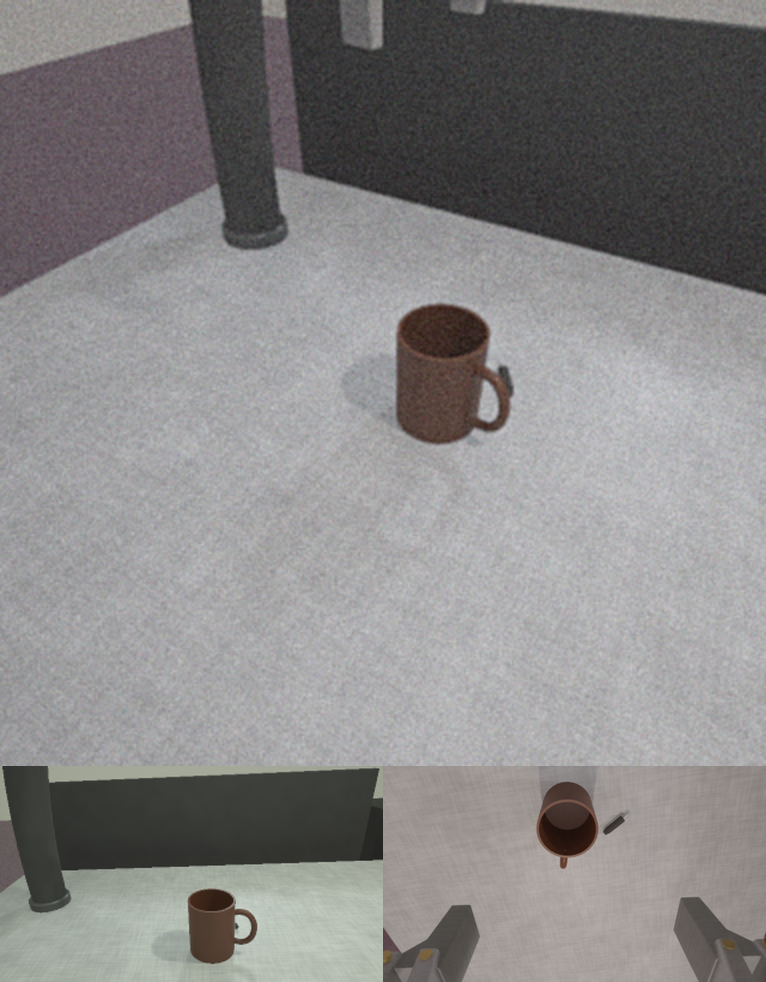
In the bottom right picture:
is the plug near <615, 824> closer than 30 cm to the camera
No
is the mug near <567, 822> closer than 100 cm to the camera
Yes
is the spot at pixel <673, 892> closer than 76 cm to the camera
Yes
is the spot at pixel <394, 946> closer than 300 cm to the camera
Yes
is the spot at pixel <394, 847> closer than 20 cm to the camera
No
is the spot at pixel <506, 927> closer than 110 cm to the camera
Yes
